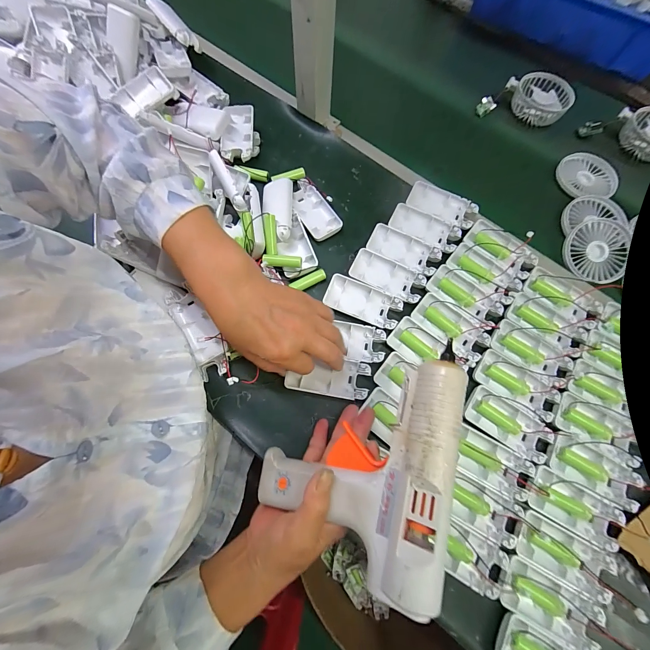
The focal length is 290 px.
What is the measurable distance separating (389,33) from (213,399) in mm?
738

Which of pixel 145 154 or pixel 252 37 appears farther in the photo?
pixel 252 37

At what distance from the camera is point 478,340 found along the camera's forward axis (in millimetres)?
358

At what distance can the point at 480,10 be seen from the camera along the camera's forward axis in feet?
1.903

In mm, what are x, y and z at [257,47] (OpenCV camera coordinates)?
(-136, -564, 594)

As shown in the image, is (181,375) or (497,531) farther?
(497,531)

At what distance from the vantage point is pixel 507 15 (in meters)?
0.572

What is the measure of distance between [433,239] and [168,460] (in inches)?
16.01

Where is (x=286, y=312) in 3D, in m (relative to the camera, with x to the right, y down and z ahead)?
(-0.036, -0.011, 0.270)

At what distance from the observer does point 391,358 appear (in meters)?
0.353

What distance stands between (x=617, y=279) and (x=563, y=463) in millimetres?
266

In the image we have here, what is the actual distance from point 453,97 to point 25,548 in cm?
75.3

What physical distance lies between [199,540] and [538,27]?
103.2 centimetres

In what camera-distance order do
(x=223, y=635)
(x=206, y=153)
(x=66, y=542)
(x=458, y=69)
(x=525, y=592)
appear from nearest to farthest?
(x=66, y=542), (x=223, y=635), (x=525, y=592), (x=206, y=153), (x=458, y=69)

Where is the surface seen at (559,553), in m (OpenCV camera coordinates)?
(0.234, 0.228, 0.291)

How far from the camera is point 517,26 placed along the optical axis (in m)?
0.583

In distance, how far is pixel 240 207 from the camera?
14.08 inches

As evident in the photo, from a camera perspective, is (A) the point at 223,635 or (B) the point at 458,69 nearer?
(A) the point at 223,635

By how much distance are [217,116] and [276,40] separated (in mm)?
323

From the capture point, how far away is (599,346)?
35.7cm

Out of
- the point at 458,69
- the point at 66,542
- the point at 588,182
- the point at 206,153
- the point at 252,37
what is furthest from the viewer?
the point at 252,37

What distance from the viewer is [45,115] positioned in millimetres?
213

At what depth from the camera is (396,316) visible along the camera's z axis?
0.368 metres
